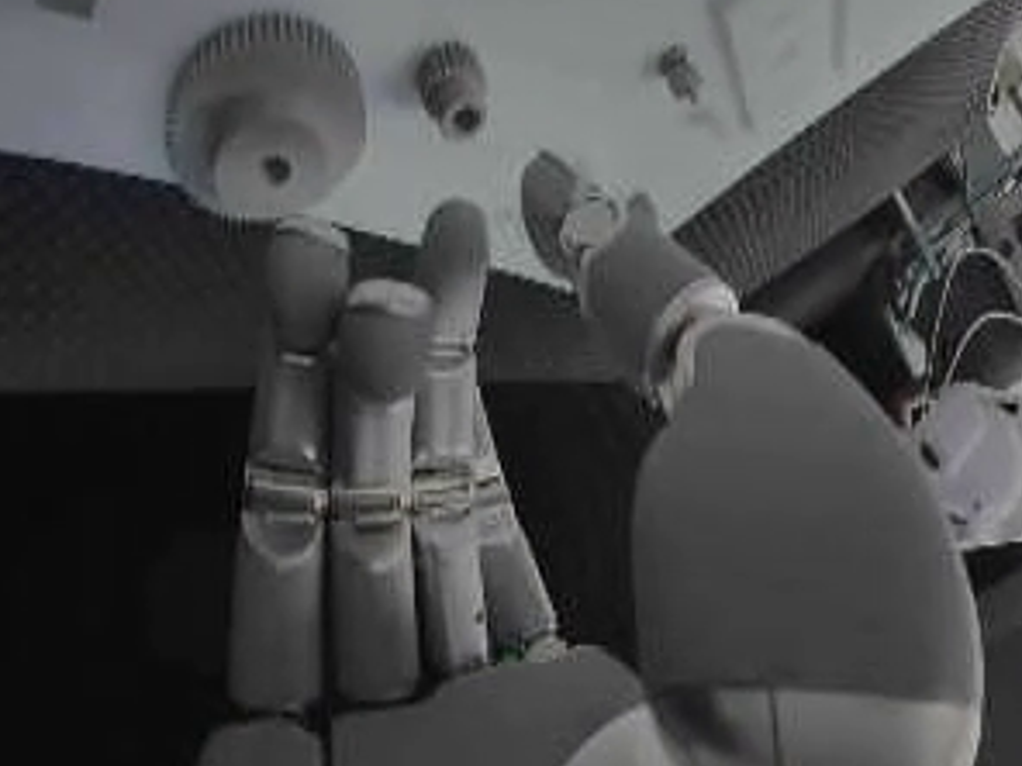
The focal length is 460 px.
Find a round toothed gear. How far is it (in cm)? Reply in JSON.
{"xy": [267, 119], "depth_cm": 10.0}
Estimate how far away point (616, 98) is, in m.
0.193
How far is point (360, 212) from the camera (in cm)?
17.8
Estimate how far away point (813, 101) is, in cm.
26.0
